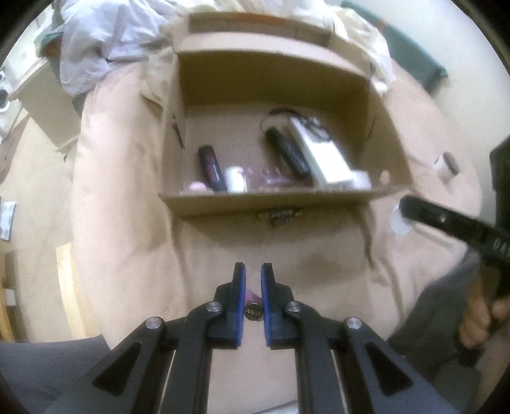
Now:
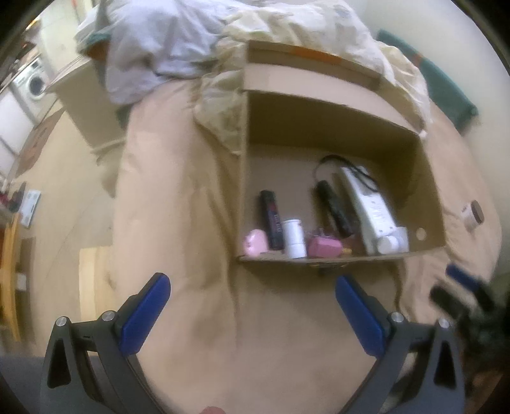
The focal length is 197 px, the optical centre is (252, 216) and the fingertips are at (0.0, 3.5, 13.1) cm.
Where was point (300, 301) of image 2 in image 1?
[252, 255]
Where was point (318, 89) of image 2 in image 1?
[254, 43]
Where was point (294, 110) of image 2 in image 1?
[227, 65]
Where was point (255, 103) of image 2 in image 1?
[186, 63]
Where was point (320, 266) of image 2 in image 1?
[269, 215]
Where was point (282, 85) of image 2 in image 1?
[216, 44]
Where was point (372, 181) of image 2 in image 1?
[324, 131]
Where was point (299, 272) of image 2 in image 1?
[249, 225]
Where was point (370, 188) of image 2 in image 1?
[322, 138]
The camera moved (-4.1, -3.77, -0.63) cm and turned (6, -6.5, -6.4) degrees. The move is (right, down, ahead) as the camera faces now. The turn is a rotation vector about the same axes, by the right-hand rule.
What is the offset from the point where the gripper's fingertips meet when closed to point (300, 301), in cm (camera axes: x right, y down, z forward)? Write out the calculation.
Same point in image 1: (252, 255)
Lens distortion: too large to triangulate
Depth ≈ 21.9 cm
Right of the camera ≈ 5.8 cm
Down from the camera ≈ 10.3 cm
From the fingertips = (right, down, depth) - fingertips = (5.8, 10.3, 21.9) - (0.0, 3.5, 13.1) = (5.8, 6.8, 8.8) cm
Would the fingertips close on that exact spot? no
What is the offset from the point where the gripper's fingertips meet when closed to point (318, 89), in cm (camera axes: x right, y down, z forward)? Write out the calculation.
Same point in image 1: (254, 43)
Lens distortion: too large to triangulate
Depth ≈ 21.8 cm
Right of the camera ≈ 9.0 cm
Down from the camera ≈ -17.5 cm
From the fingertips = (right, down, depth) - fingertips = (9.0, -17.5, 21.8) - (0.0, 3.5, 13.1) = (9.0, -21.0, 8.7) cm
Would the fingertips close on that exact spot? no
